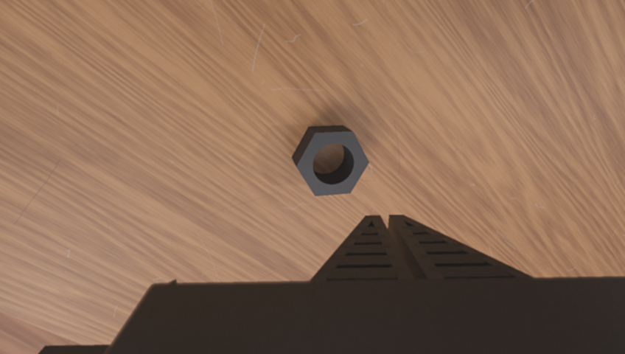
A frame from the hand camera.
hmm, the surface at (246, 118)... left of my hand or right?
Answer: left
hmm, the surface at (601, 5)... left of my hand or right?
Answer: right
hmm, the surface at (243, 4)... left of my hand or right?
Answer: left
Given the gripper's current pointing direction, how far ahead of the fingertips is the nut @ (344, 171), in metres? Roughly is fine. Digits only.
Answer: 0.07
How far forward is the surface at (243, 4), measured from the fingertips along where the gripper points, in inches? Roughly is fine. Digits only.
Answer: 3
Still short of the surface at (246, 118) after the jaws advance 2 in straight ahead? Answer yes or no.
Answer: Yes.
